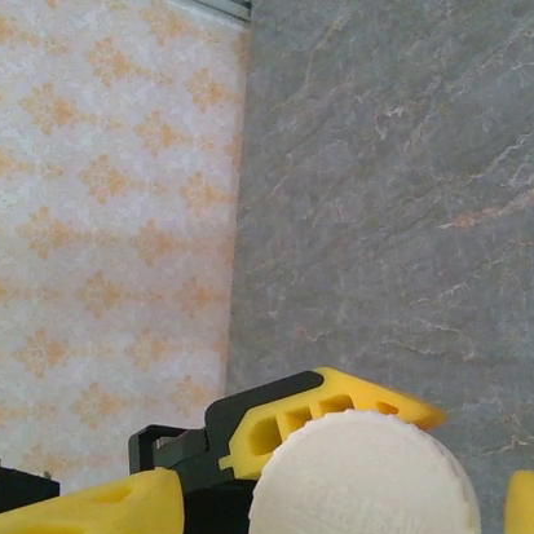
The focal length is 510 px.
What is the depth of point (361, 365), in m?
0.47
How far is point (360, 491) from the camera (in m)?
0.09
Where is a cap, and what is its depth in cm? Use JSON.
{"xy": [363, 517], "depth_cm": 8.9}
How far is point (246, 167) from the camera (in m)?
0.65
